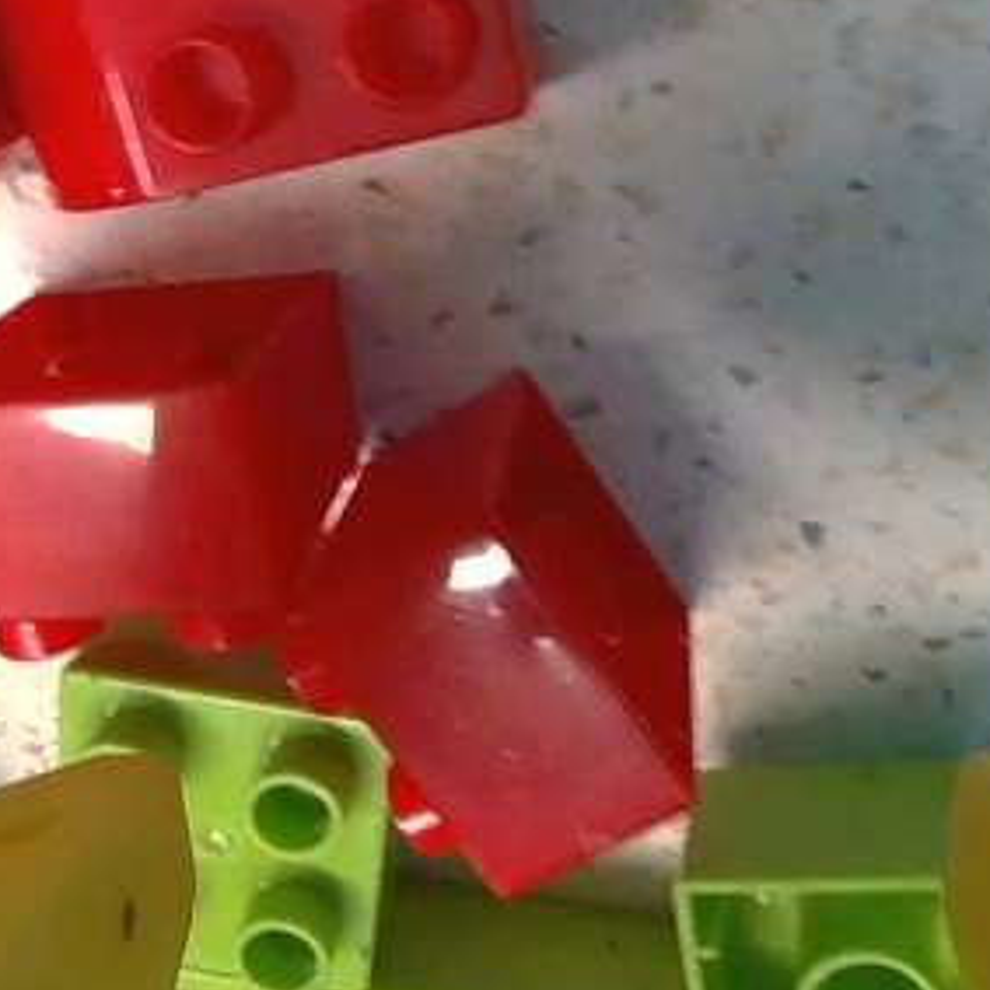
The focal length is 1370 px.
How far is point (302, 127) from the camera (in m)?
0.11
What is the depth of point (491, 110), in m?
0.11
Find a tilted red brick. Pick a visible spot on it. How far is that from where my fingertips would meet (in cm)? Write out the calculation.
Where the fingertips would meet: at (564, 820), depth ≈ 9.3 cm
Tilted red brick: at (491, 631), depth ≈ 10.8 cm
Forward = object depth − fingertip depth = 10.8 − 9.3 = 1.5 cm
Right of the fingertips ≈ -0.6 cm
Down from the fingertips ≈ -0.9 cm
Straight-line distance = √(forward² + right² + down²) = √(1.5² + (-0.6)² + (-0.9)²) = 1.8 cm
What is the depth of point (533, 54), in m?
0.12
